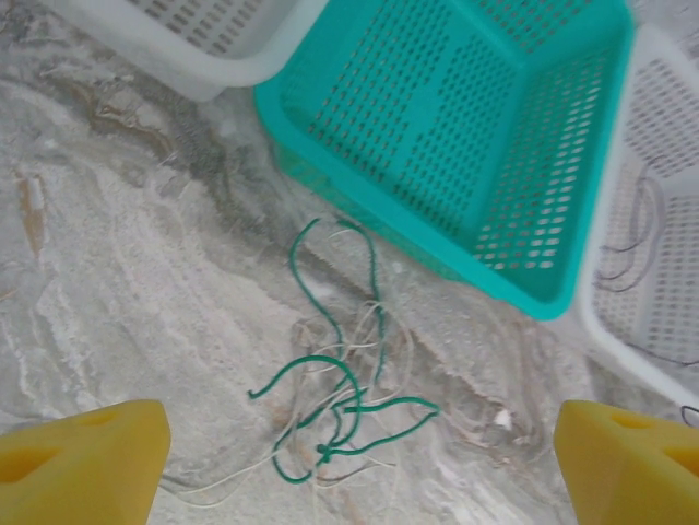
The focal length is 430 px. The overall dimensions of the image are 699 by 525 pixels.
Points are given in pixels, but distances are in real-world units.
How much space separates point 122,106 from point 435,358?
310 millimetres

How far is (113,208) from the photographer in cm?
27.9

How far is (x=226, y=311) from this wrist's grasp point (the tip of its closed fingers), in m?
0.228

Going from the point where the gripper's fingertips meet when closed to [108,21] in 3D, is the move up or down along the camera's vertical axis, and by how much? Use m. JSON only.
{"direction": "up", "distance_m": 0.149}

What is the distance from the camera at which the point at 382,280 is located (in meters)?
0.364

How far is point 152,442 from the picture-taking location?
0.292 feet

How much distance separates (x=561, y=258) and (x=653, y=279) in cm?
29.2

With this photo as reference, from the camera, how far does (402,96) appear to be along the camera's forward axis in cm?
39.8

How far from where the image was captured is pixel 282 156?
30.6 centimetres

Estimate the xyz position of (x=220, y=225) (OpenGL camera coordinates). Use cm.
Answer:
(-9.7, 2.7, -30.9)

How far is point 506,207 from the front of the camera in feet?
1.312

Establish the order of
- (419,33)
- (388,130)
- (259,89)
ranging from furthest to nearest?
(419,33)
(388,130)
(259,89)

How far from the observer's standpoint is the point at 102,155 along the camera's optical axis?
28.1 cm

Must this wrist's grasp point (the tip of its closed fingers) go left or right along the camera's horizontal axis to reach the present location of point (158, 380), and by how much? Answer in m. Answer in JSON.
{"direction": "left", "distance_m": 0.129}

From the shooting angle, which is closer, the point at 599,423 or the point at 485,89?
the point at 599,423

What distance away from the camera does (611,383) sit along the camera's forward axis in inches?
18.89

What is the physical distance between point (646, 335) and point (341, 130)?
42.5 cm

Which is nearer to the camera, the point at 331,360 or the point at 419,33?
the point at 331,360

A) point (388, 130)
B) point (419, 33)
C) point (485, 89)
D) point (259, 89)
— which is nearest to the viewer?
point (259, 89)

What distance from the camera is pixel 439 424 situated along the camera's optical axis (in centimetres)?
36.8

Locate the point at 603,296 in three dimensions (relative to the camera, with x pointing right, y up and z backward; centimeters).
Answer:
(28.3, -3.8, -48.4)

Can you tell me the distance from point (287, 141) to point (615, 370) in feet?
1.382

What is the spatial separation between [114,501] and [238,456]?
236 millimetres

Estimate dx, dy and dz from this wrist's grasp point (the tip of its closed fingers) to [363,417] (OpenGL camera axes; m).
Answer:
(0.005, -0.086, -0.244)

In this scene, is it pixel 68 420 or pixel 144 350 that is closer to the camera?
pixel 68 420

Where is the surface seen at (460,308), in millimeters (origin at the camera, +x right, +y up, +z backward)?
(98, -42, -397)

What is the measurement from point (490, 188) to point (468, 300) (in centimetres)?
11.5
